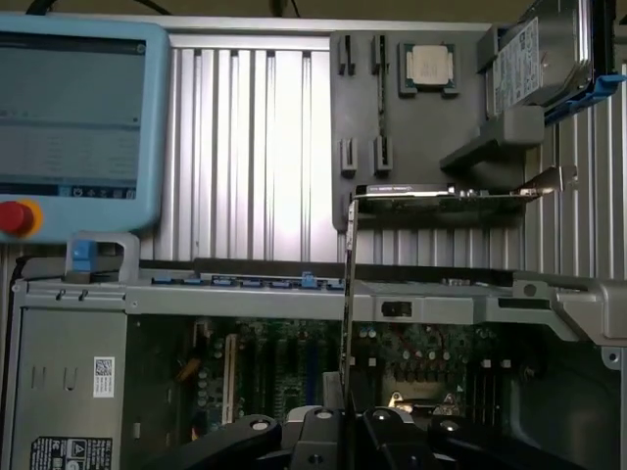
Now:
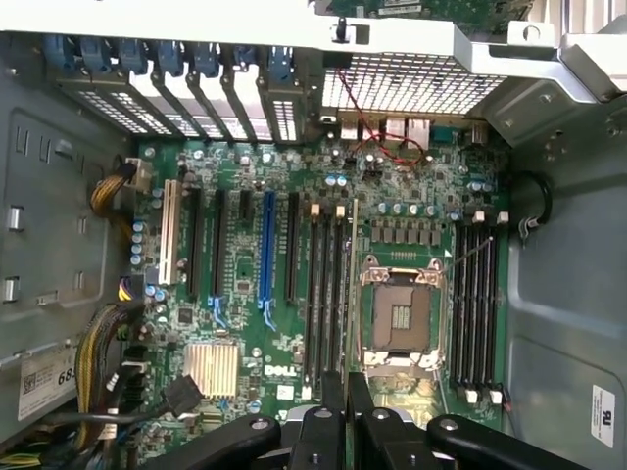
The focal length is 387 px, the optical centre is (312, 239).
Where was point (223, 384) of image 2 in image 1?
out of view
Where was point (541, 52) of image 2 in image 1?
[537, 302]
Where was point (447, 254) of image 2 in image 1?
[459, 389]
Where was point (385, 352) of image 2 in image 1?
out of view
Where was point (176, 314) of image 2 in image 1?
hidden
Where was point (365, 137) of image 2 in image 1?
hidden
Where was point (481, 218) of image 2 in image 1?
[488, 366]
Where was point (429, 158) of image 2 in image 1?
hidden
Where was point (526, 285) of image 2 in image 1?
[525, 420]
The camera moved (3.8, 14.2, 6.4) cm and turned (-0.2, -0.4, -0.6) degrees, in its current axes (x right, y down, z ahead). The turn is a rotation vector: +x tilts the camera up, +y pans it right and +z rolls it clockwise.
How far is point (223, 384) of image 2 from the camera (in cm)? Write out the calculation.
In image 1: out of view, so can't triangulate
Depth by eye ≈ 31.8 cm
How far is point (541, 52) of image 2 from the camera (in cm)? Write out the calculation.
In image 1: (537, 302)
Lens distortion: small
Without the rotation = (537, 302) rotated by (0.2, 0.4, 0.6) degrees = (540, 303)
Disparity in y = 303 − 52 = 251 px
Pixels from centre = 303 − 239 = 64 px
Depth = (focal length × move down − pixels from centre × move ahead) ÷ disparity = (387 × 14.2 − 64 × 6.4) ÷ 251 = (5495.4 − 409.6) ÷ 251 = 5085.8 ÷ 251 = 20.3 cm
